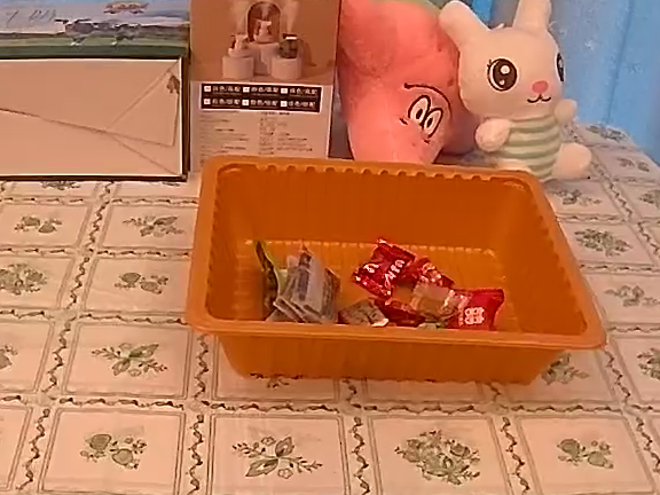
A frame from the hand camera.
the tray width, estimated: 27.6 centimetres
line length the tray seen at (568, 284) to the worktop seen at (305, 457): 22.5 centimetres
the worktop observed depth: 52.8 centimetres
